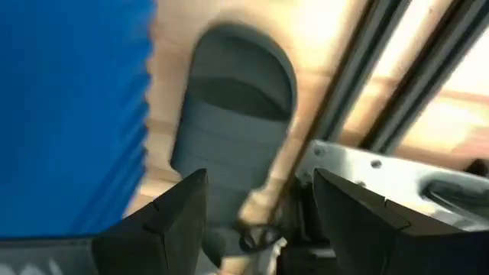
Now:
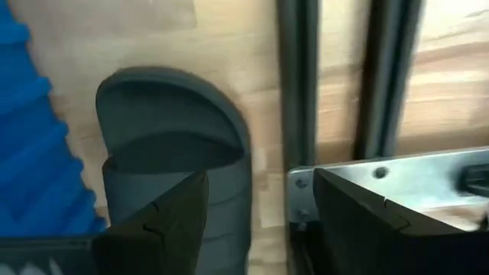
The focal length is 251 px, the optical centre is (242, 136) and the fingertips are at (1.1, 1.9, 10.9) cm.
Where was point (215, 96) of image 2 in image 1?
[289, 69]
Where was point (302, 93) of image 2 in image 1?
[351, 86]
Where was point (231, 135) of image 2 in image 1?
[285, 101]
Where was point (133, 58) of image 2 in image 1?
[237, 14]
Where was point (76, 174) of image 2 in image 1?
[145, 89]
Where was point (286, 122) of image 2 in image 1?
[327, 105]
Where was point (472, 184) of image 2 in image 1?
[433, 192]
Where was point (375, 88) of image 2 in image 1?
[403, 101]
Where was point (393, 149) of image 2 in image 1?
[392, 150]
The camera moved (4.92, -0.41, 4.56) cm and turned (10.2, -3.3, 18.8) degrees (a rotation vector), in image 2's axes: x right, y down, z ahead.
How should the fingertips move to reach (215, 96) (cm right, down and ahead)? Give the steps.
Match in image 1: (289, 69)
Lens distortion: small
With the camera's turn undone = (289, 69) rotated by (-10.2, 3.3, -18.8) degrees = (286, 101)
Parallax in x = 286 - 215 = 71 px
Pixels from centre = 286 - 242 = 44 px
Depth = (focal length * move right - pixels from centre * move ahead) / parallax = (251 * 4.92 - 44 * 4.56) / 71 = (1234.92 - 200.64) / 71 = 1034.28 / 71 = 14.6 cm
Right of the camera = (x - centre x) * depth / focal length = (215 - 242) * 14.6 / 251 = -1.6 cm
Down from the camera = (y - centre y) * depth / focal length = (96 - 136) * 14.6 / 251 = -2.3 cm
From the fingertips = (right, down, depth) - fingertips = (-1.6, -2.3, 14.6) - (1.1, 1.9, 10.9) = (-2.7, -4.2, 3.7) cm
Between the fingers? no
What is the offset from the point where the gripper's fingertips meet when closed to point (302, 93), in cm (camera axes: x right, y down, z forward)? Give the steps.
Match in image 1: (351, 86)
Lens distortion: small
With the camera's turn undone = (351, 86) rotated by (-10.2, 3.3, -18.8) degrees = (350, 96)
Parallax in x = 350 - 302 = 48 px
Pixels from centre = 350 - 242 = 108 px
Depth = (focal length * move right - pixels from centre * move ahead) / parallax = (251 * 4.92 - 108 * 4.56) / 48 = (1234.92 - 492.48) / 48 = 742.44 / 48 = 15.5 cm
Right of the camera = (x - centre x) * depth / focal length = (302 - 242) * 15.5 / 251 = 3.7 cm
Down from the camera = (y - centre y) * depth / focal length = (93 - 136) * 15.5 / 251 = -2.7 cm
From the fingertips = (right, down, depth) - fingertips = (3.7, -2.7, 15.5) - (1.1, 1.9, 10.9) = (2.6, -4.6, 4.6) cm
Between the fingers? no
